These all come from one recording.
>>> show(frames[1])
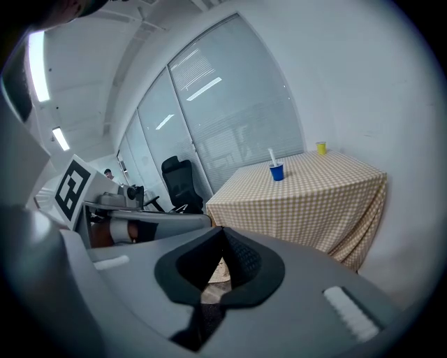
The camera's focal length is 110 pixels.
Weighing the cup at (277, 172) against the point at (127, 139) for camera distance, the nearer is the cup at (277, 172).
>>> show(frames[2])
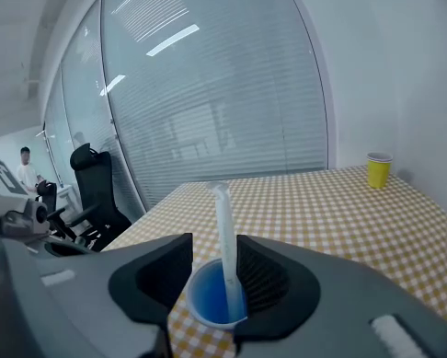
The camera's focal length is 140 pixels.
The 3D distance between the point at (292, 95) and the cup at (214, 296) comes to 54.1 cm.
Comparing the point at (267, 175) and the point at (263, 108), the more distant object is the point at (267, 175).
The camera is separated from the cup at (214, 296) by 11.9 cm.
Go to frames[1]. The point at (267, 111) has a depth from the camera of 76.1 cm.
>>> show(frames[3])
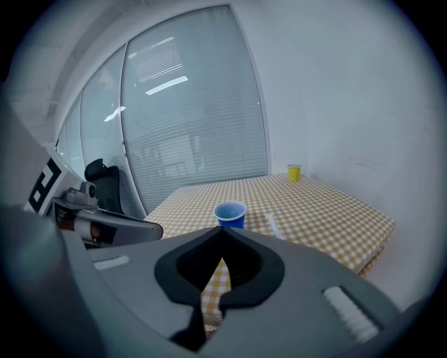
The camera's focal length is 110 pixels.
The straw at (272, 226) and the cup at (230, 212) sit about 11.4 cm from each other.
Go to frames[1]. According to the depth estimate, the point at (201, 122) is 106.0 cm from the camera.
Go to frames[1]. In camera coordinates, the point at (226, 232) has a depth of 9.5 cm.
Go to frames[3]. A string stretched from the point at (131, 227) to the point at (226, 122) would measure 64.9 cm.
